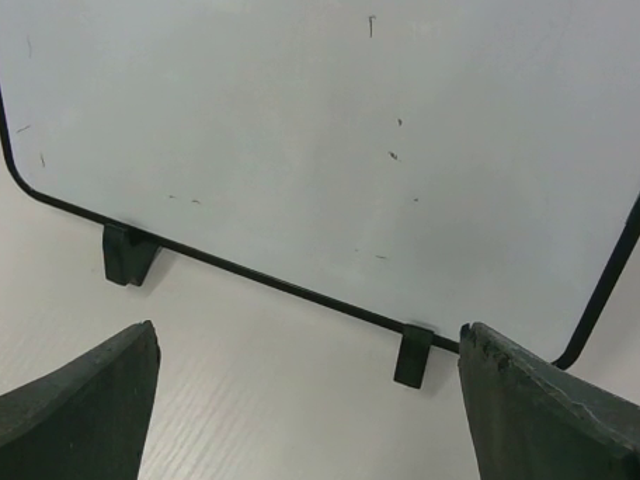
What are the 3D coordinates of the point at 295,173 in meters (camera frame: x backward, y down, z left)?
(-0.255, -0.028, 0.010)

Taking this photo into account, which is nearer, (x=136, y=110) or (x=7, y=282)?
(x=136, y=110)

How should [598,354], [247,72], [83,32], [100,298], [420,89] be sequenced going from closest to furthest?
[420,89], [247,72], [83,32], [598,354], [100,298]

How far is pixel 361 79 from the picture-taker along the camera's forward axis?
0.738ft

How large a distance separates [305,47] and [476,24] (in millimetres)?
62

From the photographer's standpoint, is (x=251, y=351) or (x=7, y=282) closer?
(x=251, y=351)

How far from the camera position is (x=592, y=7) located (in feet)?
0.613

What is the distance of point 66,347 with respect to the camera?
0.311 m

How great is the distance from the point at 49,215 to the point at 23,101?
0.073 m

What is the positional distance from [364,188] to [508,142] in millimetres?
59

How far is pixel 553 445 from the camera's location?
0.089 metres

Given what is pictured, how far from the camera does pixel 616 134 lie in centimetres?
20.1

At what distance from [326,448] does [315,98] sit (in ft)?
0.518

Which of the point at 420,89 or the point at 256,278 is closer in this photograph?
the point at 420,89

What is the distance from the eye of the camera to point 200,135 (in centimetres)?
26.5

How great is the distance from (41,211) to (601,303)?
29.4 centimetres

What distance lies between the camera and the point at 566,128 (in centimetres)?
20.6

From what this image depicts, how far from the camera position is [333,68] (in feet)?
0.745

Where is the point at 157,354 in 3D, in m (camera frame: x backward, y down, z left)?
(-0.148, 0.028, 0.040)

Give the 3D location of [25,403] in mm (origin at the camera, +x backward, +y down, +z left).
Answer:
(-91, 25, 45)

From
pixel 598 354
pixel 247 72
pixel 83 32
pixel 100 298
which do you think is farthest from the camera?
pixel 100 298

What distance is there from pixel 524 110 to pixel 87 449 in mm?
173

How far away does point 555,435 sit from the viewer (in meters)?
0.089
